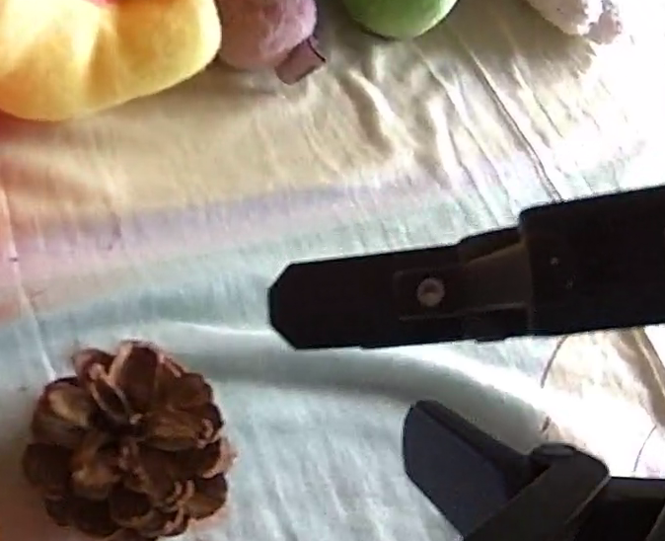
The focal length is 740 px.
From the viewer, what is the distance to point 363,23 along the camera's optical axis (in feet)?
0.98

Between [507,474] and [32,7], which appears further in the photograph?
[32,7]

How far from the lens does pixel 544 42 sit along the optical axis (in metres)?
0.35

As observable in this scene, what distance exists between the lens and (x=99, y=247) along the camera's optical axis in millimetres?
222

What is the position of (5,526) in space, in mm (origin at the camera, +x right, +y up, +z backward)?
(-85, -71, -175)

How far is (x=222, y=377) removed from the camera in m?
0.22

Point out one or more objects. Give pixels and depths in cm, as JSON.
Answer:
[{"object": "brown pine cone", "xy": [128, 447], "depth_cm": 16.4}, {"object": "black bar", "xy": [546, 277], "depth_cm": 10.3}]

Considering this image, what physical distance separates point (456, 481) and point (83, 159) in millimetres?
172

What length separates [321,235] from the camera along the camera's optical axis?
0.25 m

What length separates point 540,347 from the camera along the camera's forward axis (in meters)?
0.26

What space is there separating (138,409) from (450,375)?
0.375ft

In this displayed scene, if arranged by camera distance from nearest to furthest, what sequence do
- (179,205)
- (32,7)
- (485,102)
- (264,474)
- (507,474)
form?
(507,474) < (32,7) < (264,474) < (179,205) < (485,102)

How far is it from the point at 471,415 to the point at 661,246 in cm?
15.4

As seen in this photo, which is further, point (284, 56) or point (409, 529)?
point (284, 56)

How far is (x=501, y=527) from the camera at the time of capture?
82mm

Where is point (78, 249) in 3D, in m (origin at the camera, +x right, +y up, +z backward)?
(-0.079, 0.006, -0.219)

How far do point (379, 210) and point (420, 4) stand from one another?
3.49 inches

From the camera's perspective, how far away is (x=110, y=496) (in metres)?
0.16
